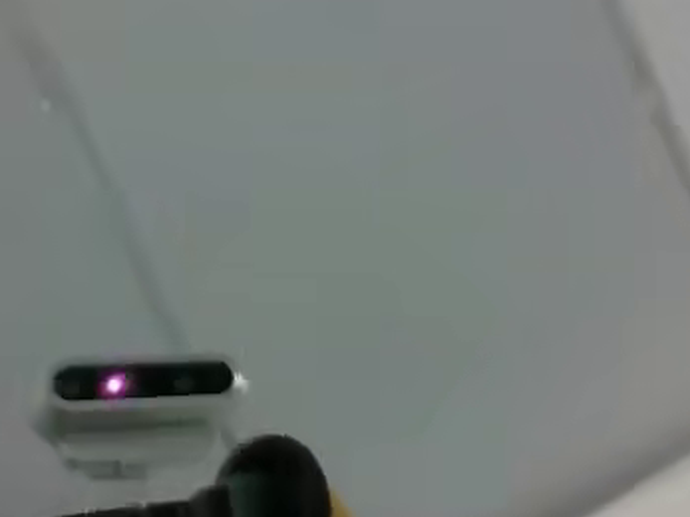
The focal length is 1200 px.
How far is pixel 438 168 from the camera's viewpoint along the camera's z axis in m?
0.88

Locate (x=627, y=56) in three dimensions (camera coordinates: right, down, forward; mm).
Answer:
(207, -149, 912)

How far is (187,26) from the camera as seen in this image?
82.5cm

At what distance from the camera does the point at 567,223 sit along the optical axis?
0.91 metres

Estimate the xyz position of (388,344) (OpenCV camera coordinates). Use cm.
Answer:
(3.2, 6.3, 87.5)

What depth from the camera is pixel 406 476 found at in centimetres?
88.5

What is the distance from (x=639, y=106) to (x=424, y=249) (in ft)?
0.64

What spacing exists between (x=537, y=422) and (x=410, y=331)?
123mm

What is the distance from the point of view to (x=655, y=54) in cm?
90.5

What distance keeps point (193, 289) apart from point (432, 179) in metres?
0.19

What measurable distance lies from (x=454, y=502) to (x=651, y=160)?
0.29m

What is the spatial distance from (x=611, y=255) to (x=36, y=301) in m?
0.42

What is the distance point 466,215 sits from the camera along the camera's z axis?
2.909 feet

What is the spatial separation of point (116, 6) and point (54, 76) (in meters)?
0.06

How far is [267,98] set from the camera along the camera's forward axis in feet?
2.76

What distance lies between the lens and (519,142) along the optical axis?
2.935ft

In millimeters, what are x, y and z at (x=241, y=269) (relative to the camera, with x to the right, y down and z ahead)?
(-73, 8, 841)

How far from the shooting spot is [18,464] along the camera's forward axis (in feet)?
2.64
